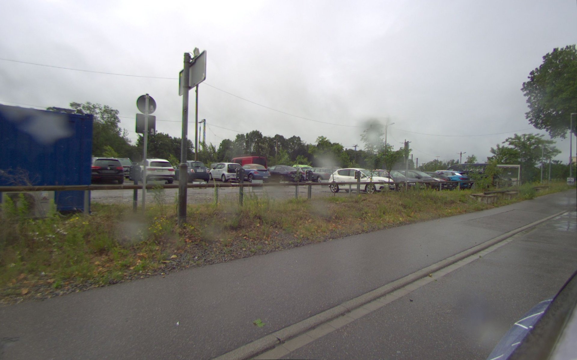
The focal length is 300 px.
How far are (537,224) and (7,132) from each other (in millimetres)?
14454

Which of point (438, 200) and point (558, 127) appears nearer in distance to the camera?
point (438, 200)

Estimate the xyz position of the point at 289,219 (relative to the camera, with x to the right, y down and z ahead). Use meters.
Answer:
(0.13, 1.01, 7.25)

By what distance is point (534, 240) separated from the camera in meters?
7.01

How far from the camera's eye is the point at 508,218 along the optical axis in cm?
1026

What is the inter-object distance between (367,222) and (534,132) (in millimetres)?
39985

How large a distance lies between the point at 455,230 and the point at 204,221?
6.20 metres

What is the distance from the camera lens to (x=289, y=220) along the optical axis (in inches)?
279

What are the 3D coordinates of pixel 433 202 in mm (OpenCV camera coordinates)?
(5951, 1018, 11906)

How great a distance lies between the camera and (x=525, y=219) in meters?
10.3

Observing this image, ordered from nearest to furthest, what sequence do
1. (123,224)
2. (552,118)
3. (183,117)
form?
(123,224), (183,117), (552,118)

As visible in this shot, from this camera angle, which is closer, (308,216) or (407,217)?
(308,216)

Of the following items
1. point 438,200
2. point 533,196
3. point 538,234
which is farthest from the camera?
point 533,196

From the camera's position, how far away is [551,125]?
5574 cm

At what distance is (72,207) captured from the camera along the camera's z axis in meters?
6.78

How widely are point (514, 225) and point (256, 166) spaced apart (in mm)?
18396

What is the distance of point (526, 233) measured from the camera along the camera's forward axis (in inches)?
307

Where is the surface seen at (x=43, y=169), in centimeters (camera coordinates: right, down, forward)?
(-525, -16, 649)

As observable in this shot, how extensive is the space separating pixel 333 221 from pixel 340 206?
3.62 ft

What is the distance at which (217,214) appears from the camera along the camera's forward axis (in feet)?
20.8

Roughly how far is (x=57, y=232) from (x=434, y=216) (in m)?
9.71

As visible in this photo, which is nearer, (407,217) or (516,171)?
(407,217)

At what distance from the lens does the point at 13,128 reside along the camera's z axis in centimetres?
619
